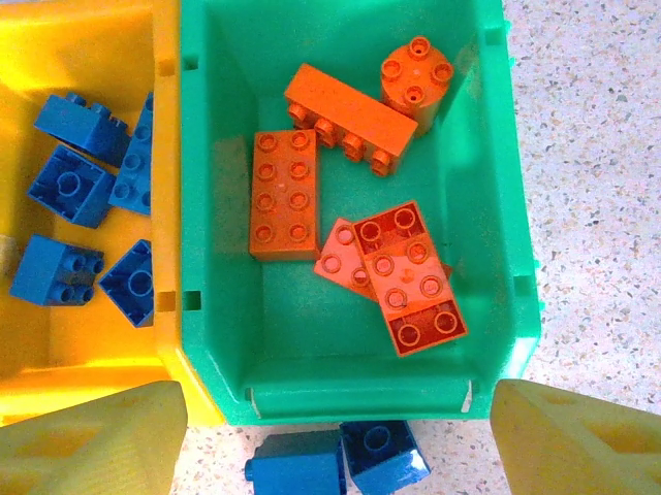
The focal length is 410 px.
<question>Hey, the gripper's getting a bit close to the green container near (285, 345) — which way should it scoot sideways to line up? Format: JSON</question>
<answer>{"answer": "left"}</answer>
<question>Which side of the frame must the yellow container near (111, 52) be shifted toward so it is in line with the gripper? Format: JSON</question>
<answer>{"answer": "right"}</answer>
<question>To get to the yellow container near (111, 52), does the green container near (285, 345) need to travel up or down in the frame? Format: JSON</question>
<answer>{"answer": "up"}</answer>
